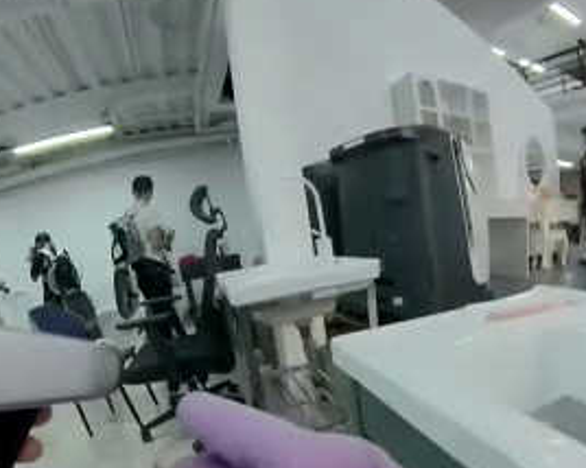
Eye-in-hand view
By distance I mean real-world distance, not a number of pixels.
point-to-point distance point 311,57–point 213,127: 2.33 metres
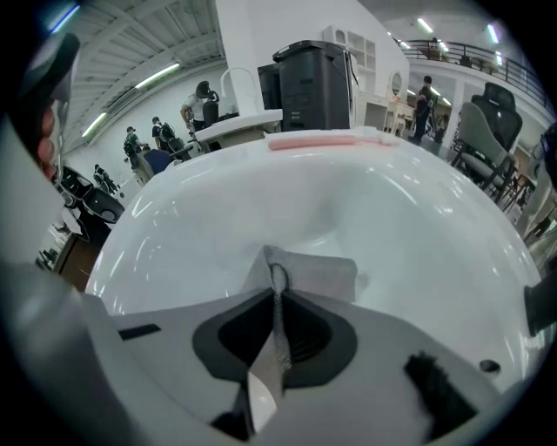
point-to-point distance point 385,158–point 341,123: 1.16 metres
